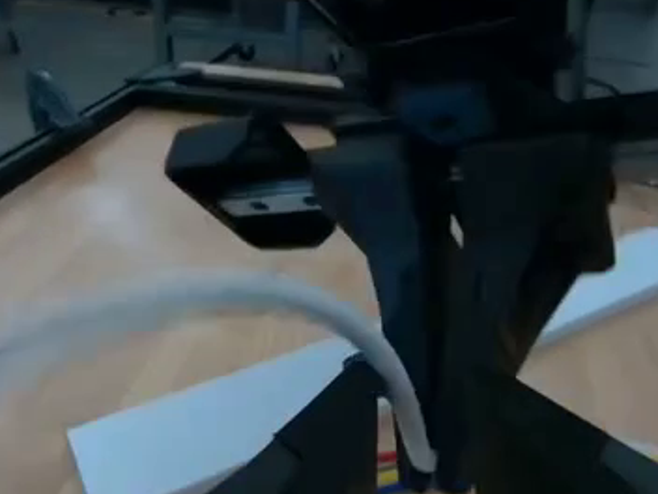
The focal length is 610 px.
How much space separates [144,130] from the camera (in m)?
0.56

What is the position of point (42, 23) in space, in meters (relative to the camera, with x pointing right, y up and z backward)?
(-1.737, 1.353, -3.882)

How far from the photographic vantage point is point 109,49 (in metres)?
3.44

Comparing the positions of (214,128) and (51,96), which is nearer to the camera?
(214,128)

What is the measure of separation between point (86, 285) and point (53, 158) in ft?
0.60

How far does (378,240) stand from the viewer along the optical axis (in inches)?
6.16

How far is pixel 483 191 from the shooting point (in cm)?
14.2

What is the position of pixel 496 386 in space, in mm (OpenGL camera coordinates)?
(26, -22, -92)

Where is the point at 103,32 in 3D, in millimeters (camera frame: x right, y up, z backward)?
(-1325, 1262, -3756)

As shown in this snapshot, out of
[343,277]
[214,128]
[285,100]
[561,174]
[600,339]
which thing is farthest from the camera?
[285,100]

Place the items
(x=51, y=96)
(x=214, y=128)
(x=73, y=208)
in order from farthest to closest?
(x=51, y=96) → (x=73, y=208) → (x=214, y=128)

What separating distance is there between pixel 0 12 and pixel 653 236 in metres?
3.88

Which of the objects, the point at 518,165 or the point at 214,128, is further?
the point at 214,128

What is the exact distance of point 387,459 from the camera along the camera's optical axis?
9.46 inches

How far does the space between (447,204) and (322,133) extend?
0.43 m

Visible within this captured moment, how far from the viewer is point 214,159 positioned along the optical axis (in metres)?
0.18

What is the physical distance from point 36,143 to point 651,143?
17.77 inches

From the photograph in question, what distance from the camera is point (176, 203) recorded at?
1.435 ft

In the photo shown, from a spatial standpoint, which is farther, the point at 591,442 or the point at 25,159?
the point at 25,159

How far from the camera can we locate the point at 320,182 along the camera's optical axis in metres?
0.17

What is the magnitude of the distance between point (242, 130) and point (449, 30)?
2.70 inches

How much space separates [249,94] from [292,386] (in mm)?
407

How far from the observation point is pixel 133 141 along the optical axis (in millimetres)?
536
